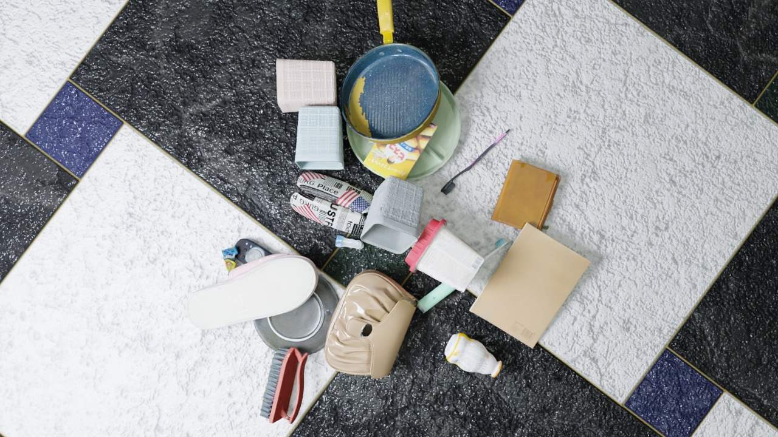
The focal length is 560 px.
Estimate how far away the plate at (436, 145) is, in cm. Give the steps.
Edges: (356, 157), (459, 111)
Physical span parallel to the image plane ≈ 22.8 cm
Span in pixels = √((459 - 356)² + (157 - 111)²) = 113 px
Distance = focal length × physical span / span in pixels = 560 × 22.8 / 113 = 113.0 cm
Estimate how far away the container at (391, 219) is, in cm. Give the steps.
Edges: (407, 182), (385, 250)
Physical span parallel to the image plane ≈ 13.6 cm
Span in pixels = √((407 - 385)² + (250 - 182)²) = 71 px
Distance = focal length × physical span / span in pixels = 560 × 13.6 / 71 = 107.3 cm
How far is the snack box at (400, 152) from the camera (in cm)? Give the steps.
Edges: (432, 123), (398, 178)
Physical span parallel to the image plane ≈ 12.6 cm
Span in pixels = √((432 - 398)² + (178 - 123)²) = 65 px
Distance = focal length × physical span / span in pixels = 560 × 12.6 / 65 = 108.6 cm
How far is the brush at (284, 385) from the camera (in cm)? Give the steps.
Edges: (293, 347), (276, 421)
Physical span parallel to the image plane ≈ 15.0 cm
Span in pixels = √((293 - 276)² + (421 - 347)²) = 76 px
Distance = focal length × physical span / span in pixels = 560 × 15.0 / 76 = 110.5 cm
